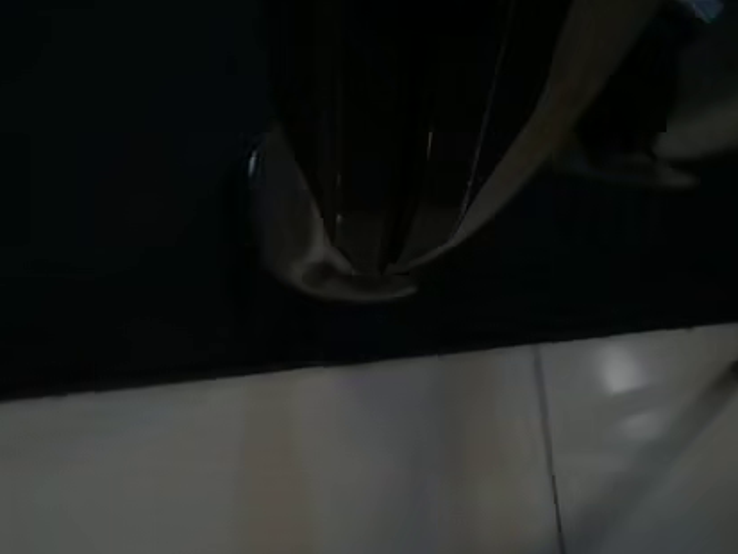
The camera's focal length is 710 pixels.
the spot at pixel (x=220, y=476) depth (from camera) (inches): 23.3
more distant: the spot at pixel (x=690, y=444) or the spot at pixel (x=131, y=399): spot at pixel (x=690, y=444)
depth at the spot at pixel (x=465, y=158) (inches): 3.3
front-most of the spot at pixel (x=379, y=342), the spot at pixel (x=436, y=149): spot at pixel (x=436, y=149)
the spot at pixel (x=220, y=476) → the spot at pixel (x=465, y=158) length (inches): 22.0
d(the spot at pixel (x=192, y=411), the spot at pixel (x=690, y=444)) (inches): 21.9
